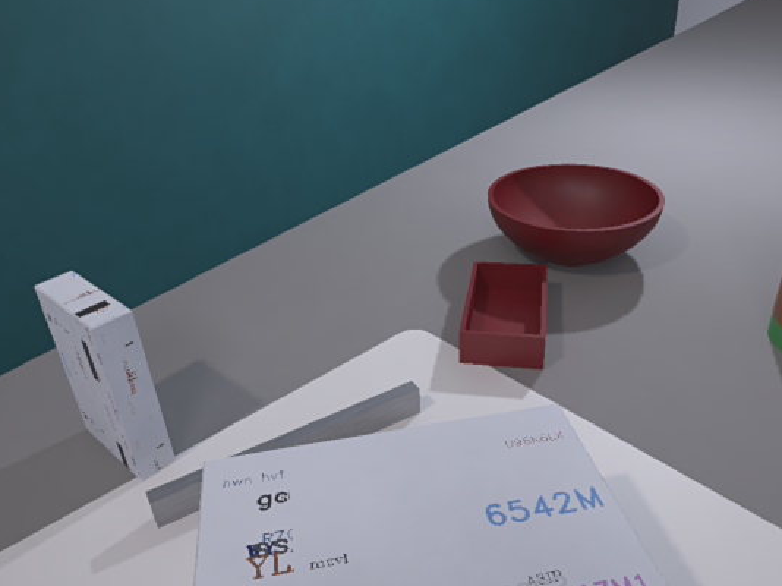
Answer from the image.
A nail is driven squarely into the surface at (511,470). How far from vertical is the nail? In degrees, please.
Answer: 0
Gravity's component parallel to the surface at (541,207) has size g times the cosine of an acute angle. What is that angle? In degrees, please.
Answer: 45
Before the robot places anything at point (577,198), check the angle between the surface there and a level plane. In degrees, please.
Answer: 51
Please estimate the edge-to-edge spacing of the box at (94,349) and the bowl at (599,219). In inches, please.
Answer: 10
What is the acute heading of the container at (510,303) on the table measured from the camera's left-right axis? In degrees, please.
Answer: 78
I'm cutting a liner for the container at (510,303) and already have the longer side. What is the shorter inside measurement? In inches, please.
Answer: 2
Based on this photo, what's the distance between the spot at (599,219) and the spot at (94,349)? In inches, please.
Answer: 16
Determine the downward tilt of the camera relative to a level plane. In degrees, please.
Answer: 31
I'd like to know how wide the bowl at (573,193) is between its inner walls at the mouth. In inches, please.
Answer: 5
